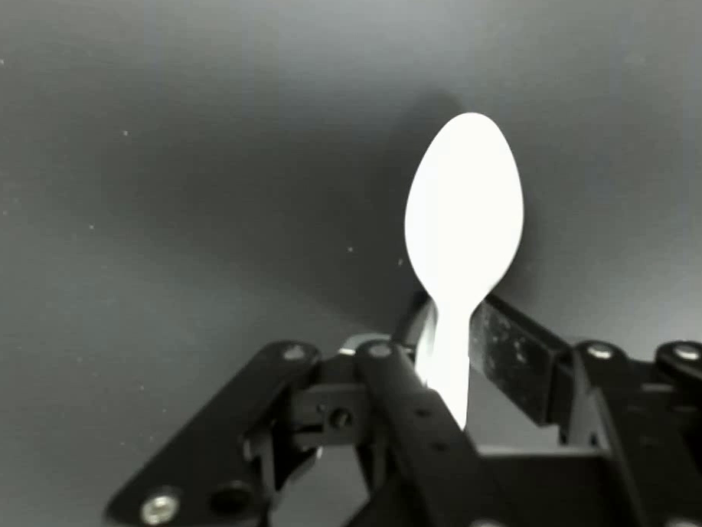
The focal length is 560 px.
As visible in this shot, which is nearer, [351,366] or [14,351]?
[351,366]

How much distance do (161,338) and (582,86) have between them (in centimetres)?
14.3

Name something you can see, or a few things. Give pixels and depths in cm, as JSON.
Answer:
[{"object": "spoon", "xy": [463, 205], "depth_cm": 15.4}]

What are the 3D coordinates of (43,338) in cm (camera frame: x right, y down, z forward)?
(-9.7, 2.4, 17.7)

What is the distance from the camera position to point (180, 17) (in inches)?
5.84

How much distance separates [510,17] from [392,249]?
0.229 feet

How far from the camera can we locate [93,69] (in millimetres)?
153

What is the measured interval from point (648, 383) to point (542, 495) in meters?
0.043

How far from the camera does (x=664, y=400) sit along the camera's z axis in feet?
0.357

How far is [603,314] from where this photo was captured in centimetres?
17.1

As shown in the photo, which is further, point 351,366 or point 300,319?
point 300,319

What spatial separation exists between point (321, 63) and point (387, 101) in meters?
0.020

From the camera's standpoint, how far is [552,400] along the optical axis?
0.341ft

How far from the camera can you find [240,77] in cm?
15.3

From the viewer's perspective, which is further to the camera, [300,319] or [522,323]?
[300,319]

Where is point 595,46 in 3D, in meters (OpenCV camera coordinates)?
(0.065, -0.057, 0.148)

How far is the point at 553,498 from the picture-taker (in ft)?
0.283

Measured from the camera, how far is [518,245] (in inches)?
6.48
